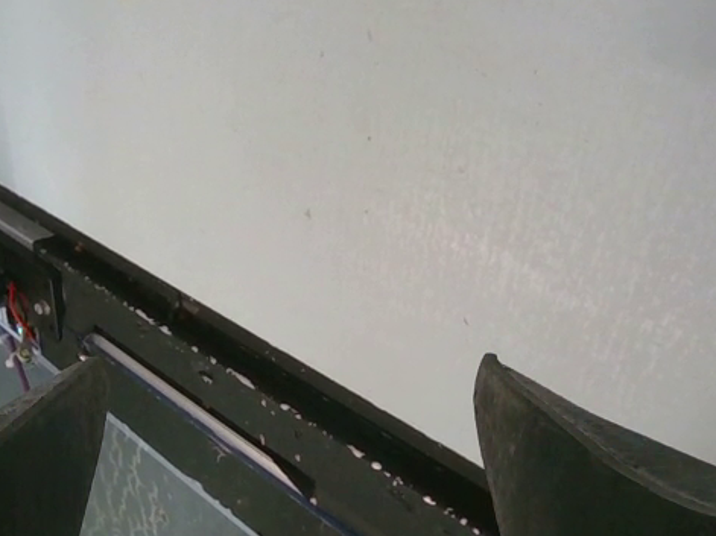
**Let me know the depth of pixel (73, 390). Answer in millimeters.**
119 millimeters

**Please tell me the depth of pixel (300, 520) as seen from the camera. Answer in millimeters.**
402 millimeters

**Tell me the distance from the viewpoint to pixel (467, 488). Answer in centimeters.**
32.5 centimeters

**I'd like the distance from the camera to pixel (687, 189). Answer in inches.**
8.7 inches

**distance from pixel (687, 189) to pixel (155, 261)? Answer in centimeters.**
31.2 centimeters

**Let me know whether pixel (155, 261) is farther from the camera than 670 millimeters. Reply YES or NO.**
NO

